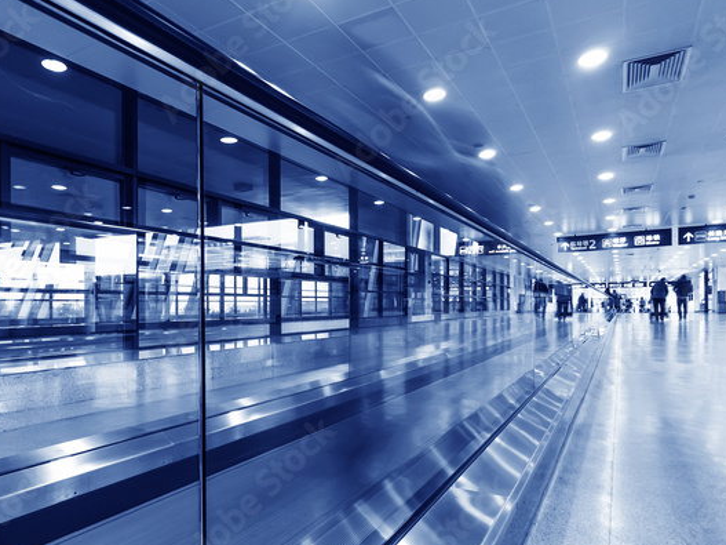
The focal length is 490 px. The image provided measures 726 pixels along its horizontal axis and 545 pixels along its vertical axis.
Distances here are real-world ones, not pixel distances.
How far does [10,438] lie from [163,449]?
113cm

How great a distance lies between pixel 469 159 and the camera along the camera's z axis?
412 inches

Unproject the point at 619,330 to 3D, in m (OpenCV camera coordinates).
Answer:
(9.15, 2.27, 18.64)

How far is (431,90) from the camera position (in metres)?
7.18

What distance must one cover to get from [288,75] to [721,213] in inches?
652

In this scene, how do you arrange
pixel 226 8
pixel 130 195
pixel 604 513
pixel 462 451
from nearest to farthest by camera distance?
1. pixel 604 513
2. pixel 462 451
3. pixel 226 8
4. pixel 130 195

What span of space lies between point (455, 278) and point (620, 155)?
4.01 meters

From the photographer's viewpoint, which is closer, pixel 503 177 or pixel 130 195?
pixel 130 195

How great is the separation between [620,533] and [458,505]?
64cm

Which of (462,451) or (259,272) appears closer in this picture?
(462,451)

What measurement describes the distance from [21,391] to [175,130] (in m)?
5.72

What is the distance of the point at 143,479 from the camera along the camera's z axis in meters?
2.71

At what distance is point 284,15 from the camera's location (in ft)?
17.5

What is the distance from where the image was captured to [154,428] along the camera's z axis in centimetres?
322

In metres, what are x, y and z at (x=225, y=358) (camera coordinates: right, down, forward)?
(-1.54, 0.96, 5.15)

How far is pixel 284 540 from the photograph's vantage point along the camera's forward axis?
6.47 ft

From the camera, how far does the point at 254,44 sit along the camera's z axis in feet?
19.3

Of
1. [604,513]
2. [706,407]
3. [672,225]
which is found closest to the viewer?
[604,513]

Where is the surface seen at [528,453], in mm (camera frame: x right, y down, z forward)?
(943, 1077, 2873)

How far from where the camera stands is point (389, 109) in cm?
778

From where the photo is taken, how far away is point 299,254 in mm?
5113

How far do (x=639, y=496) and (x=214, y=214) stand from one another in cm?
724

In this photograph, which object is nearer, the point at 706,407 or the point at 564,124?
the point at 706,407
